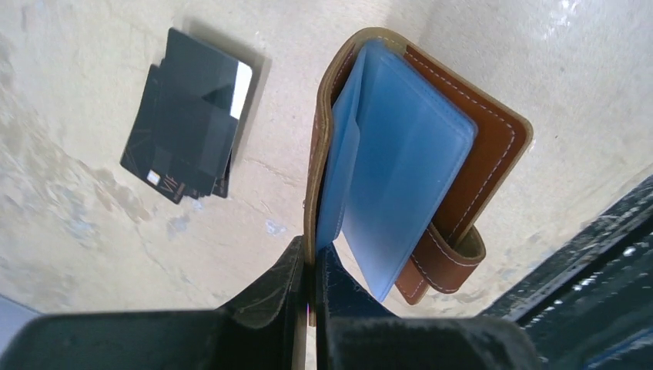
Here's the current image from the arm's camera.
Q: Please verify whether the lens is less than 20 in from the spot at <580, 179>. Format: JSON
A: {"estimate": true}
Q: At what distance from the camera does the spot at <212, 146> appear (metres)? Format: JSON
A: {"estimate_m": 0.22}
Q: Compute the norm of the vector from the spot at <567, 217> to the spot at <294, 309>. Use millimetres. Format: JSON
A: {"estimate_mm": 205}
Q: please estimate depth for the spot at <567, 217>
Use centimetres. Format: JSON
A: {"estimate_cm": 21}
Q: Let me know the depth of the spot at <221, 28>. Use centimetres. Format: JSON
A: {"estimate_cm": 19}
